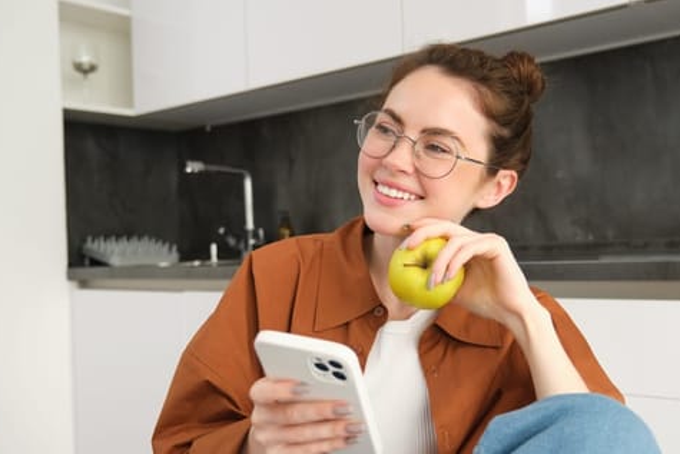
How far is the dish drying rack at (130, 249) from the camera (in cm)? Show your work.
Opposite edges: (81, 251), (177, 249)
True size ≈ 35.5 cm
Apparent size = sqrt((177 - 81)^2 + (251 - 249)^2) = 96 px
Focal length ≈ 760 px
Depth = focal length * true size / apparent size = 760 * 35.5 / 96 = 281.0 cm
